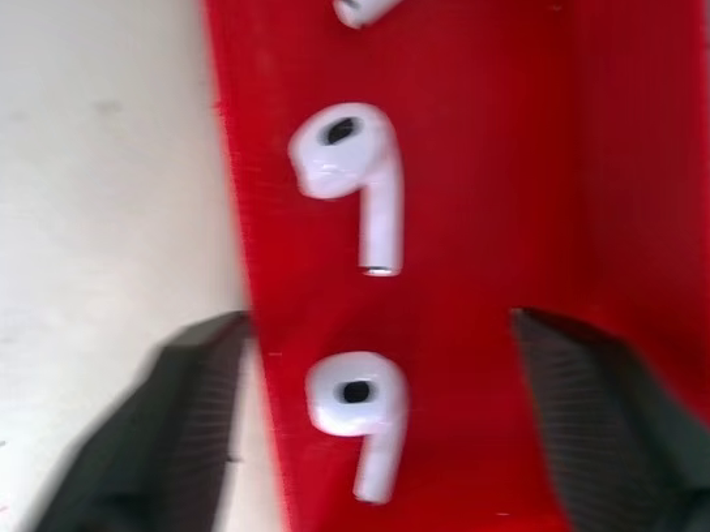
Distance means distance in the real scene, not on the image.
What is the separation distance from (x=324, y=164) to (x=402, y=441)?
0.203 ft

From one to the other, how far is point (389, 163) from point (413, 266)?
2.3 cm

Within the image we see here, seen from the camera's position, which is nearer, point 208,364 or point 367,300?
point 208,364

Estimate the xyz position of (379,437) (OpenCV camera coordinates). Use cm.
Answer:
(0.5, 3.7, 10.9)

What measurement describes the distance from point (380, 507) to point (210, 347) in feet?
0.20

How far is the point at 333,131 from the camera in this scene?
0.331ft

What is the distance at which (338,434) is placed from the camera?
11.3cm

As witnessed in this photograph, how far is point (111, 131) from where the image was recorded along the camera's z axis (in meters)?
0.11

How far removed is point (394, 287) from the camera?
112 mm

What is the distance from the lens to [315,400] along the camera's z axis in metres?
0.11

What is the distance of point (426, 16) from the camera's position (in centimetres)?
10.8

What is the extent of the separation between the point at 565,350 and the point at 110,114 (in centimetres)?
10.1

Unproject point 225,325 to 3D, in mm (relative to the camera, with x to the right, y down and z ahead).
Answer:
(-23, 10, 90)

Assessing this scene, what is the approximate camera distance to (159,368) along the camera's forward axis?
2.92 inches

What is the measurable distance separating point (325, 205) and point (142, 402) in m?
0.06

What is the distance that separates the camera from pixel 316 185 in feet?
0.33

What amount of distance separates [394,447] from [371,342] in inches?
0.93

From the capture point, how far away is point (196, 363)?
0.07m

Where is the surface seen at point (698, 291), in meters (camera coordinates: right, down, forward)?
(0.056, 0.004, 0.082)
